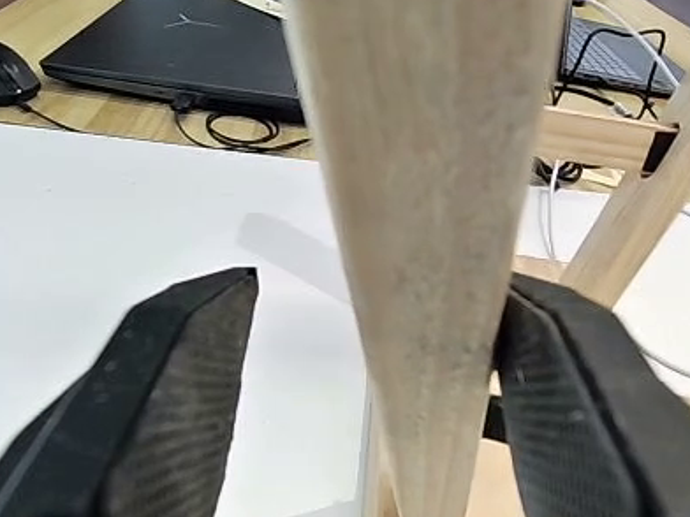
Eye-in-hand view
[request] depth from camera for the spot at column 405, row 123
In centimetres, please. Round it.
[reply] 6 centimetres
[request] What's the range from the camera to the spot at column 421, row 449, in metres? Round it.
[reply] 0.11 metres
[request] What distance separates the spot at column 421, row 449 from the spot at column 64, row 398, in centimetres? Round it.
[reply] 7 centimetres
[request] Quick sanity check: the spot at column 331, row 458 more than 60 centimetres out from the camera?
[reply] no
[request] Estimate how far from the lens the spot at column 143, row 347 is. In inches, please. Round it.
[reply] 3 inches
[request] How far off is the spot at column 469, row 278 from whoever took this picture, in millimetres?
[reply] 73 millimetres
